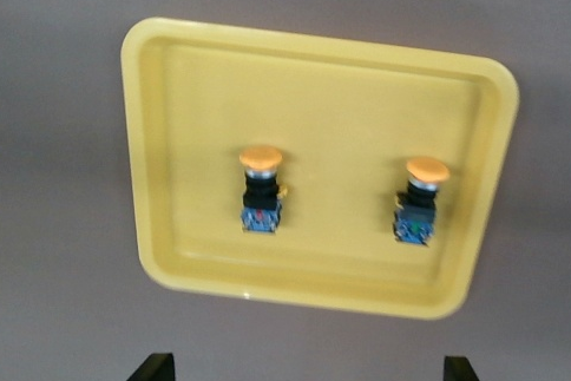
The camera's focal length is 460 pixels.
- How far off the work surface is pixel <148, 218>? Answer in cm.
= 1.9
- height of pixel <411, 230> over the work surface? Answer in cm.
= 2.7
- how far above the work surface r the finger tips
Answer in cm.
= 28.9
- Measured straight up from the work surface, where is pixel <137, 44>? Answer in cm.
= 2.8
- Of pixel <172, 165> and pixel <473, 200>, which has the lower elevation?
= pixel <172, 165>
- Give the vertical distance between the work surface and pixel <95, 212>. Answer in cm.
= 0.0
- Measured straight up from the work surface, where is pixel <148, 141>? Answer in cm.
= 1.7
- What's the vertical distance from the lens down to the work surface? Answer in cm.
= 41.2
